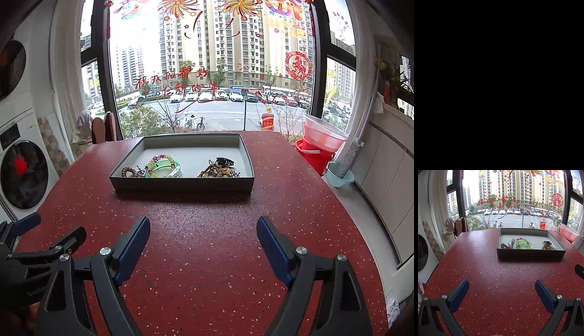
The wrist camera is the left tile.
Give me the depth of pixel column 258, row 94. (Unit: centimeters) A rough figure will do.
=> 105 centimeters
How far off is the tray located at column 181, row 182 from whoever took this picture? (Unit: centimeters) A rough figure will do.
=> 28 centimeters
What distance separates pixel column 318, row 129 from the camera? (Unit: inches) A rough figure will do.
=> 31 inches
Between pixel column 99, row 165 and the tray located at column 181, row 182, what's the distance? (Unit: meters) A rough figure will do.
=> 0.31 meters
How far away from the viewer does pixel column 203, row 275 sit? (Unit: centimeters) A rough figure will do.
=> 17 centimeters
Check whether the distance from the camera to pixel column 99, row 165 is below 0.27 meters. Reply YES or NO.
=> NO
